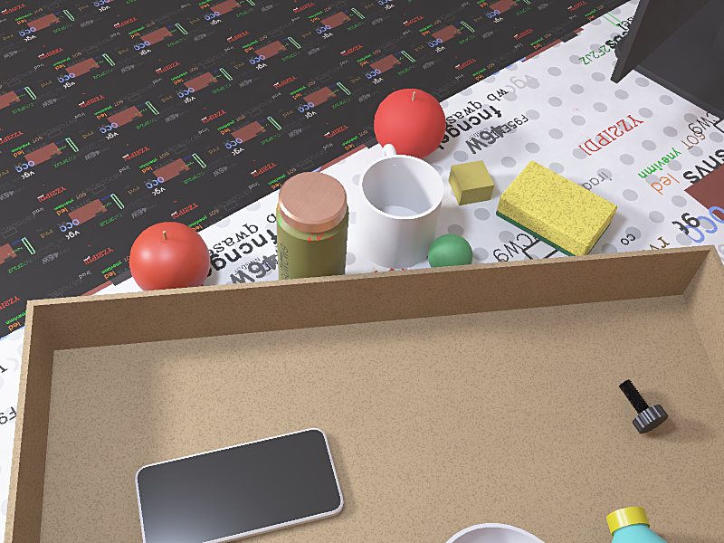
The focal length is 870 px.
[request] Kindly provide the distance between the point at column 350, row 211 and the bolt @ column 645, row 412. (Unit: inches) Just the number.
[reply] 13.5
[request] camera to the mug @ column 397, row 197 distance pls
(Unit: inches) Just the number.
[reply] 34.6
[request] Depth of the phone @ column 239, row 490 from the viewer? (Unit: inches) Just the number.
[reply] 27.5
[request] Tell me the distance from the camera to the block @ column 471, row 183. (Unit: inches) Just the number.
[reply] 35.0
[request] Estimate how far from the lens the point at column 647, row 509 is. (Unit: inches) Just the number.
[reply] 28.2
